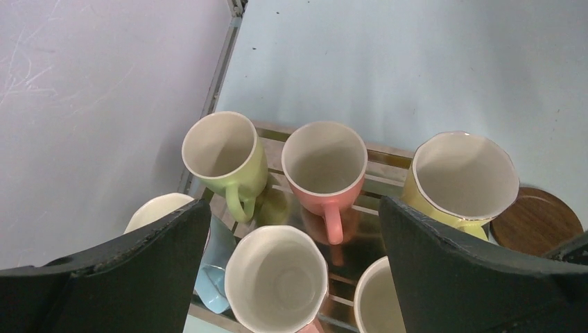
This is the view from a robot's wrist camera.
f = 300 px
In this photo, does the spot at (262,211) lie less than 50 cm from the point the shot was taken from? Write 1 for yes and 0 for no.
1
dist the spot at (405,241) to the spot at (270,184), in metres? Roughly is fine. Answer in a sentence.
The actual distance between the spot at (405,241) and the spot at (270,184) is close to 0.29 m.
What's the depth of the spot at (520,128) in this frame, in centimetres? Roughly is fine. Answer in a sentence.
The camera is separated from the spot at (520,128) by 38 cm.
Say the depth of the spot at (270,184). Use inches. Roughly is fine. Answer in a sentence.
Looking through the camera, the spot at (270,184) is about 16 in away.
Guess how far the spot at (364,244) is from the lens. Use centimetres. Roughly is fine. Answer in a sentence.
In camera coordinates, the spot at (364,244) has a depth of 34 cm.
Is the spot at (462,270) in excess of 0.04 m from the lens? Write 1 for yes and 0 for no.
1
